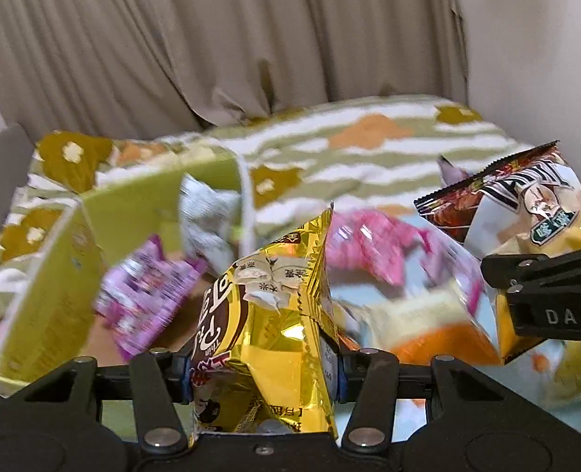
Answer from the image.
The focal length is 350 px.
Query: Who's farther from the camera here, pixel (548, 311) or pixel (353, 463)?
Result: pixel (548, 311)
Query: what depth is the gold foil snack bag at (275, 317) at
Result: ~11.3 centimeters
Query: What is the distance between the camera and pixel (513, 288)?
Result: ~14.0 centimeters
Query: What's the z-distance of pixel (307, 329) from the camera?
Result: ~10.9 centimeters
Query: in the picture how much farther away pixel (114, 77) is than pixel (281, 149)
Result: ~16.3 centimeters
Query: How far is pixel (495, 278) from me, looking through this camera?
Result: ~17.7 centimeters
